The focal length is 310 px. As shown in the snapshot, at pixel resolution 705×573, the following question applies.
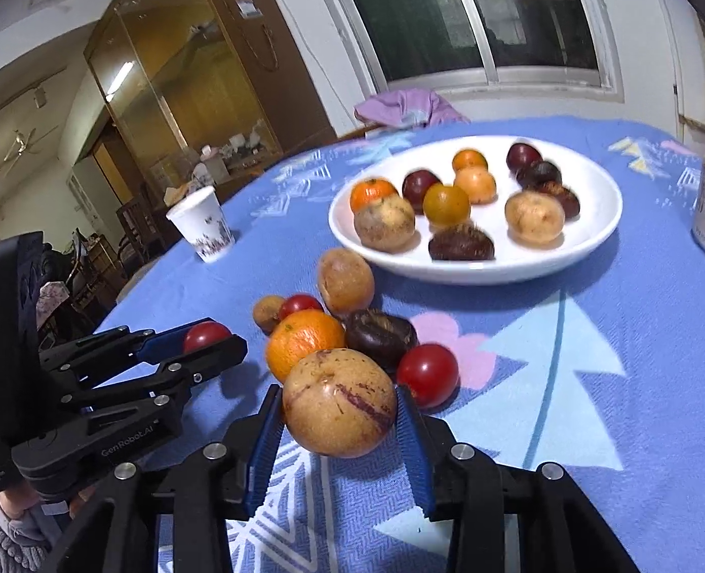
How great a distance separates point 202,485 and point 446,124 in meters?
0.607

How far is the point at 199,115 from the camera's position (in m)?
1.248

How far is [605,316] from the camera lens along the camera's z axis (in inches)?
5.55

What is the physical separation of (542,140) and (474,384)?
402 millimetres

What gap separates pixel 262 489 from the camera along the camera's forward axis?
70mm

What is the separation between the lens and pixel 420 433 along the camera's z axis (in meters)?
0.083

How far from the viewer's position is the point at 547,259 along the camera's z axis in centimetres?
14.1

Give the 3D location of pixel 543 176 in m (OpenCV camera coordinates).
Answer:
(0.162, -0.097, 0.219)

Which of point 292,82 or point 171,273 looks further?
point 292,82

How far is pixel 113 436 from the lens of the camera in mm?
81

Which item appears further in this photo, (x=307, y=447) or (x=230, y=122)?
(x=230, y=122)

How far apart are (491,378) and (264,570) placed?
0.149 meters

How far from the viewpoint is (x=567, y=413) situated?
11.3cm

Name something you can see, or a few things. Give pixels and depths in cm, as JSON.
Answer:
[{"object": "tan purple-streaked fruit", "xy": [339, 409], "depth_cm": 9.8}]

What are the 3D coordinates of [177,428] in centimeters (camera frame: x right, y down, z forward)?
(-7.2, 5.7, 10.3)

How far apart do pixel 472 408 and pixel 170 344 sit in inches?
7.13

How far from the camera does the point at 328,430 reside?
9.7cm

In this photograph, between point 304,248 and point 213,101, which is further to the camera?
point 213,101
